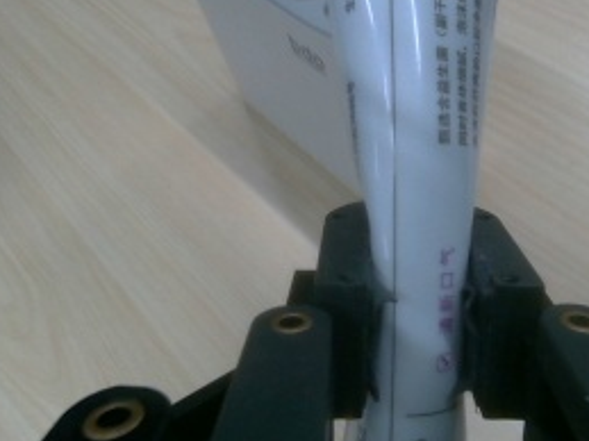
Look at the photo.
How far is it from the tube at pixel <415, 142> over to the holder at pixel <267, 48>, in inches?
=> Approx. 6.9 inches
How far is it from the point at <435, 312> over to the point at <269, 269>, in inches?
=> Approx. 7.0 inches
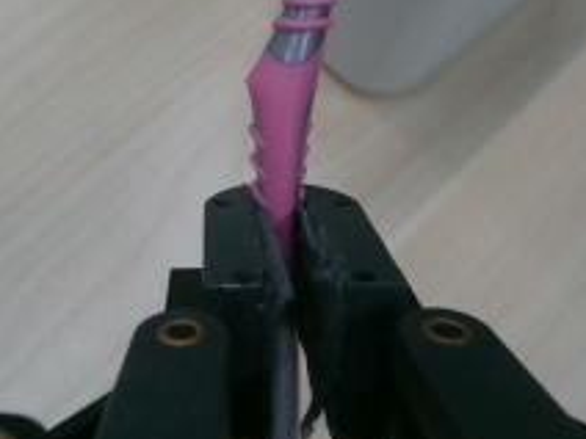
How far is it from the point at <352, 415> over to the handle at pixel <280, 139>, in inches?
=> Approx. 1.6 inches
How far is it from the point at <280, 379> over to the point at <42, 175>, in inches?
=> Approx. 6.5 inches
